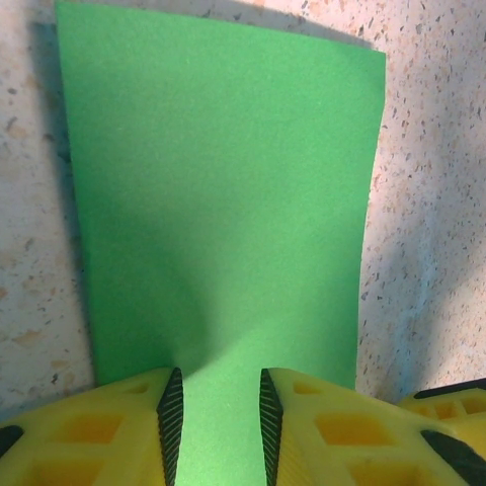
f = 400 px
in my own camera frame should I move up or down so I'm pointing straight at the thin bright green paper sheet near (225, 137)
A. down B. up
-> B
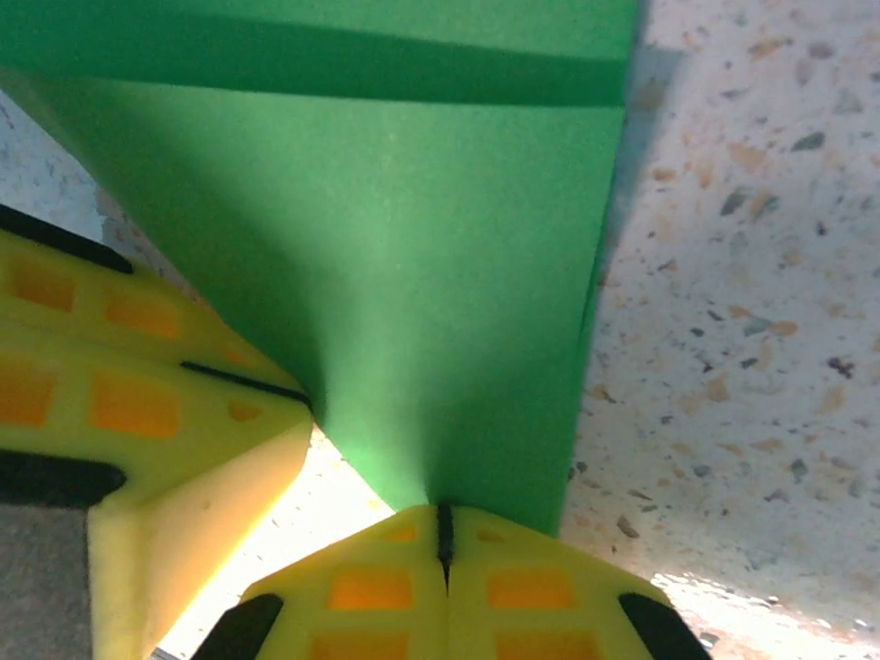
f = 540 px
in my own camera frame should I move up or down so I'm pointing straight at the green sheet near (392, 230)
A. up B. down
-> A
